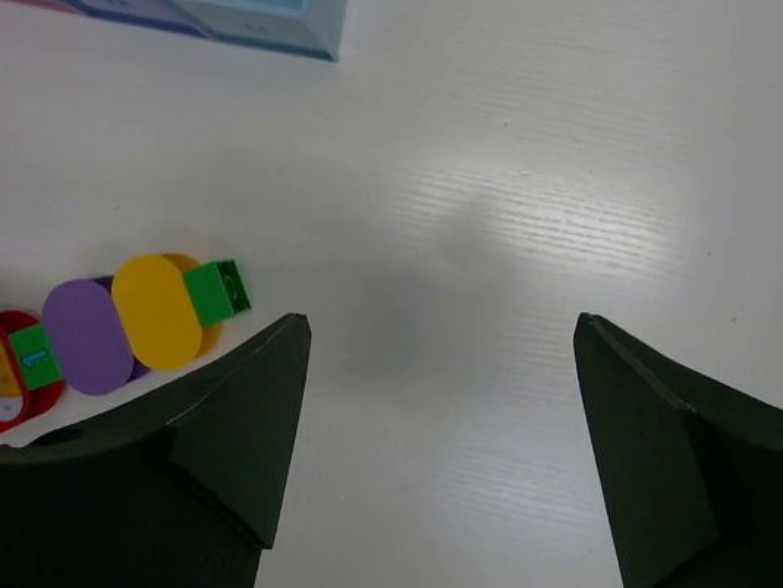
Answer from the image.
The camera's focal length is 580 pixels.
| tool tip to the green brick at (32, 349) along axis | 2.9 inches |
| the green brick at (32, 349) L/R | left |
